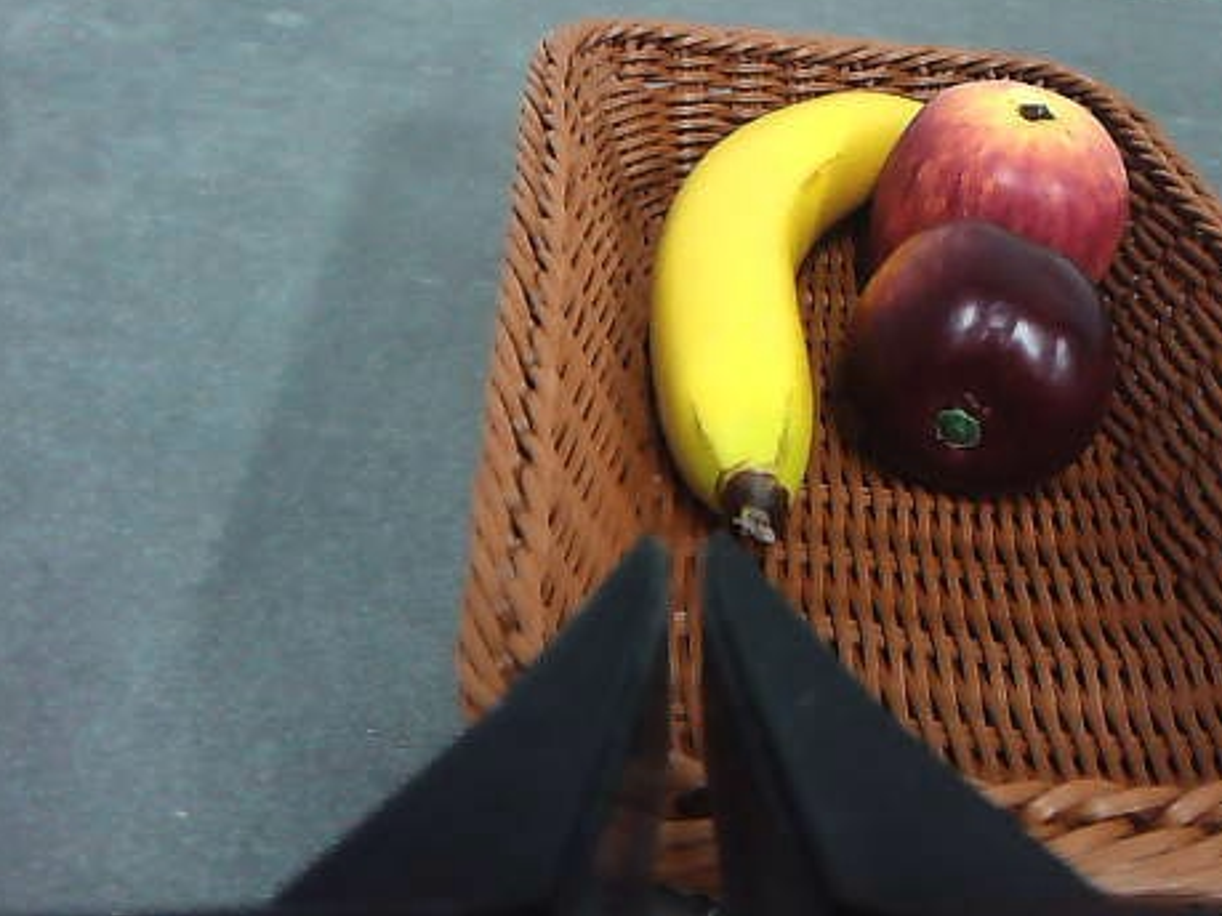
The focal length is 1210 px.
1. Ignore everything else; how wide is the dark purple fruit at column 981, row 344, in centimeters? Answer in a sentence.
Width-wise, the dark purple fruit at column 981, row 344 comes in at 6.1 cm.
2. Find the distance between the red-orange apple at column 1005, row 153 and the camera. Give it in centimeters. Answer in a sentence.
Measured from the camera, the red-orange apple at column 1005, row 153 is 31.9 cm away.
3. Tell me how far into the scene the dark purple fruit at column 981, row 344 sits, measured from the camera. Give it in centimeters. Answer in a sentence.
The camera is separated from the dark purple fruit at column 981, row 344 by 27.4 cm.
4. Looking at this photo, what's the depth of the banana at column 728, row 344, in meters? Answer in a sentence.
The camera sees the banana at column 728, row 344 at a depth of 0.275 m.
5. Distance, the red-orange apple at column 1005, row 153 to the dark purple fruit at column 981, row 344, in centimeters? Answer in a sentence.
The Euclidean distance from the red-orange apple at column 1005, row 153 to the dark purple fruit at column 981, row 344 measures 6.8 cm.
